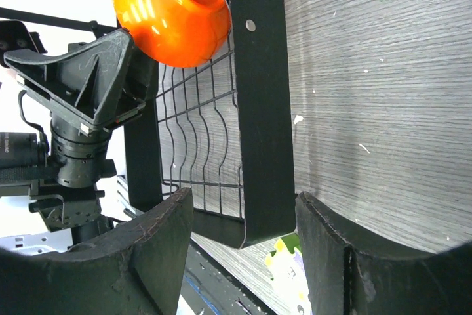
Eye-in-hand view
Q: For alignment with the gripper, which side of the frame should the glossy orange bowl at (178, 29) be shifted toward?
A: right
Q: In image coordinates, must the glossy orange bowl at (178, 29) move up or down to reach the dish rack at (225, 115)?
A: down
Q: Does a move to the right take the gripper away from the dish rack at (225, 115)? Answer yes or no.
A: Yes
